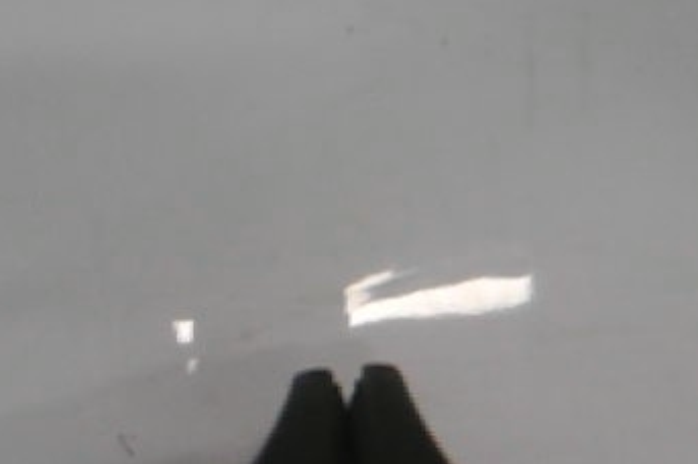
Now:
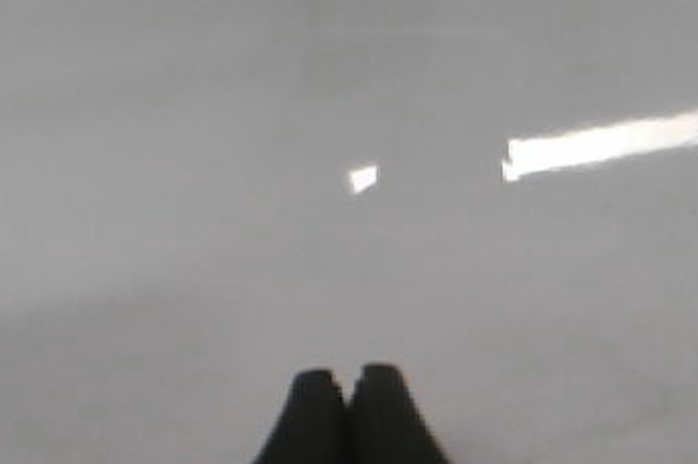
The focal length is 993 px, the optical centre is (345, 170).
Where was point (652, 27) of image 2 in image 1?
out of view
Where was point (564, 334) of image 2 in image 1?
[305, 200]
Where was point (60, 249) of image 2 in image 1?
out of view
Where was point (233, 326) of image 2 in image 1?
out of view
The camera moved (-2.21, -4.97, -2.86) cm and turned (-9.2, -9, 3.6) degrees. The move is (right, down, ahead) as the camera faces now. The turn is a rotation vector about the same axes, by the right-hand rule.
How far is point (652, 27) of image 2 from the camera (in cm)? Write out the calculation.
In image 1: out of view, so can't triangulate
Estimated depth: about 17.3 cm
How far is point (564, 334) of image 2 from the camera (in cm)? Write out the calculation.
In image 1: (305, 200)
Lens distortion: small
Without the rotation = (305, 200) rotated by (9.2, 9, -3.6) degrees = (459, 37)
Disparity in y = 37 - 334 = -297 px
Pixels from centre = 37 - 170 = -133 px
Depth = (focal length * move down - pixels from centre * move ahead) / disparity = (993 * (-4.97) - (-133) * (-2.86)) / (-297) = (-4935.21 - 380.38) / (-297) = -5315.59 / (-297) = 17.9 cm
